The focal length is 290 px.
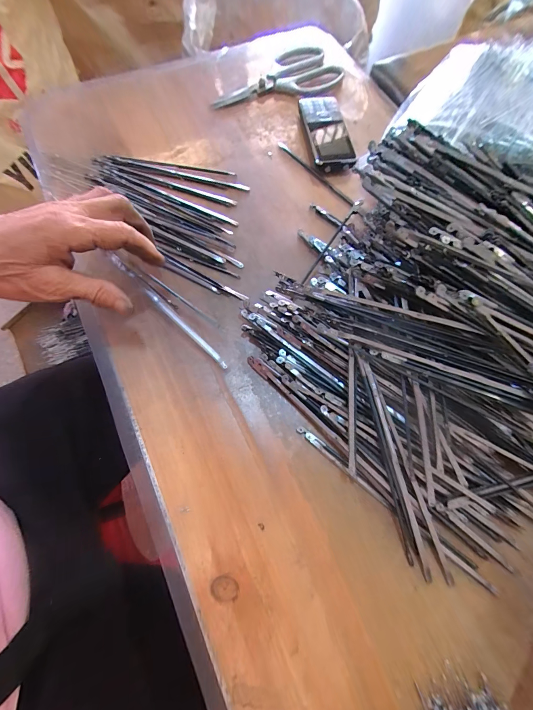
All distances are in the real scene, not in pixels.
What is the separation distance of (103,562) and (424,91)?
0.665 m

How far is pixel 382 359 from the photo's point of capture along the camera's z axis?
0.738ft

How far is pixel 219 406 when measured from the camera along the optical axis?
10.43 inches

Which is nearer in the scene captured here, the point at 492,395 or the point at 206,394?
the point at 492,395

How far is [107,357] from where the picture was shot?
0.907ft

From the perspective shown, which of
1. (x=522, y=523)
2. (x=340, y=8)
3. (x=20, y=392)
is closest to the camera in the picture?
(x=522, y=523)

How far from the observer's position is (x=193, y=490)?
9.47 inches

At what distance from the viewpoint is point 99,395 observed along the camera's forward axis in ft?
1.148

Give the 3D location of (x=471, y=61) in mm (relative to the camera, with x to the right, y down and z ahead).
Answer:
(243, -349, 343)

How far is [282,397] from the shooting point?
10.53 inches

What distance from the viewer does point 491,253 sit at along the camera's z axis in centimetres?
21.0

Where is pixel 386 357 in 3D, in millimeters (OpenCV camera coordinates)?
(93, 2, 223)

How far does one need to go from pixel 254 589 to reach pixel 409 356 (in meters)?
0.213

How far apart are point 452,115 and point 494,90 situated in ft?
0.194

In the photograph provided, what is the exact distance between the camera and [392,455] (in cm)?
22.9

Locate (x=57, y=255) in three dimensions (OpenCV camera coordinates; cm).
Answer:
(-14.8, -7.0, 20.4)

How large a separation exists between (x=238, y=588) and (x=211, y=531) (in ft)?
0.143

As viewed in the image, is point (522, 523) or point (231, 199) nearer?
point (522, 523)

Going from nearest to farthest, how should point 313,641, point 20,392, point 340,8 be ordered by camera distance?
point 313,641 < point 20,392 < point 340,8

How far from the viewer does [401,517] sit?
22.8 cm

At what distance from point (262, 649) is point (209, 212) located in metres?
0.398

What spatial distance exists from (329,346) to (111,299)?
0.183 m

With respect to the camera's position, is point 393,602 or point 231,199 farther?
point 231,199
